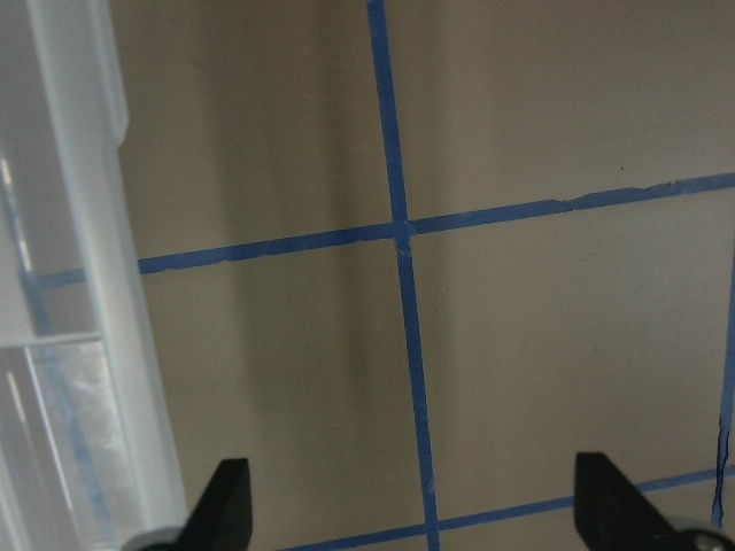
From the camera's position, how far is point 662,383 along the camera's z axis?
407 mm

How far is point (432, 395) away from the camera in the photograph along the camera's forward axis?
0.390 m

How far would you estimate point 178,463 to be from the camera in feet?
1.257

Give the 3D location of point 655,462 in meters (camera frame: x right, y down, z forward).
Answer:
(0.229, 0.150, 0.427)

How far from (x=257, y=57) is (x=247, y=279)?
0.449 ft

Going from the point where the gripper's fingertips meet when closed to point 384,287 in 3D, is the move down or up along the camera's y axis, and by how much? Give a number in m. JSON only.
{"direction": "up", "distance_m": 0.049}

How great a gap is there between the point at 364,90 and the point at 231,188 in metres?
0.102

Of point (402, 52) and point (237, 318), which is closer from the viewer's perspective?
point (402, 52)

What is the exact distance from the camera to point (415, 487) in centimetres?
41.0

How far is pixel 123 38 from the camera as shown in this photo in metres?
0.304

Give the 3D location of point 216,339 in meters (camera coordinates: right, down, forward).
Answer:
(-0.104, 0.043, 0.361)

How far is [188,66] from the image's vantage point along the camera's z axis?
1.024 feet

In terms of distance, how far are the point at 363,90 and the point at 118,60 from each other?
0.467 ft

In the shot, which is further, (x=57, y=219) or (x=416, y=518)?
(x=416, y=518)

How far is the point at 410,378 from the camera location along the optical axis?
0.384 metres

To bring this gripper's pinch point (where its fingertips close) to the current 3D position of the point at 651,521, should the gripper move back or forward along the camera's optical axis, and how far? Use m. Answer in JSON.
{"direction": "back", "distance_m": 0.050}

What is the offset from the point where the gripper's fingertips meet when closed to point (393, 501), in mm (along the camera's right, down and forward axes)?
(6, 116, 252)

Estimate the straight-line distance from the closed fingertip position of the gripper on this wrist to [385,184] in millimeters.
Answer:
217

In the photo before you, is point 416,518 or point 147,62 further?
point 416,518

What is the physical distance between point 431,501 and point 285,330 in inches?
7.14

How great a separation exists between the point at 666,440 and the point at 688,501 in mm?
68

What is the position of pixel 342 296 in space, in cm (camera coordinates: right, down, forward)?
(-1.8, 1.4, 36.1)

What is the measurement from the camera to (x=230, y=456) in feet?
1.268

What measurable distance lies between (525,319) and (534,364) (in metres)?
0.037

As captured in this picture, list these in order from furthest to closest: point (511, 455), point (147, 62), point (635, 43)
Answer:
point (511, 455) → point (635, 43) → point (147, 62)

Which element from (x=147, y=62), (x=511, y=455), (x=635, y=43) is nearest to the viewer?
(x=147, y=62)

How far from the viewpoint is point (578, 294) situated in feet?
1.244
